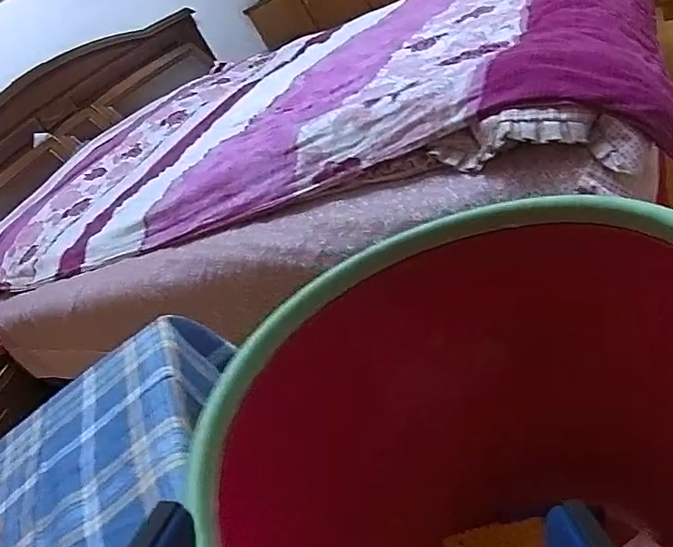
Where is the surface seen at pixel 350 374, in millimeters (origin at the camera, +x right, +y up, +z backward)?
(8, -55, -299)

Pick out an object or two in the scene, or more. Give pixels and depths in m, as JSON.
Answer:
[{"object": "red bin", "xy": [548, 385], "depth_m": 0.308}]

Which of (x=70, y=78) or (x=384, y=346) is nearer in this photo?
(x=384, y=346)

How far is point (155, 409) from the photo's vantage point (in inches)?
13.89

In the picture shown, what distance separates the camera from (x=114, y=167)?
1.912 meters

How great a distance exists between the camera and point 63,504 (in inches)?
12.38

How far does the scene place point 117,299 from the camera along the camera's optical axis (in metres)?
1.046

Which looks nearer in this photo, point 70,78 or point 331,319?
point 331,319

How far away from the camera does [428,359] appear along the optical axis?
1.022ft

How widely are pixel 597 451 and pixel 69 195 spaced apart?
1939mm

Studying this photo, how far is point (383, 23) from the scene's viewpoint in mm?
1651

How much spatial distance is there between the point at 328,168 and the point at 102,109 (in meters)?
2.046

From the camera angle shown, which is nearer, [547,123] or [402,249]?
[402,249]

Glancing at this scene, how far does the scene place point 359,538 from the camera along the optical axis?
11.91 inches

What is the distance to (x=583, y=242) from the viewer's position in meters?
0.245

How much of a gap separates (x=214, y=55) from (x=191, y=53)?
255 millimetres

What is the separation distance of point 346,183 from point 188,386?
1.367ft

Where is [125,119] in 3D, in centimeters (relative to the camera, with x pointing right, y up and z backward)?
(-92.5, 70.3, -228.1)
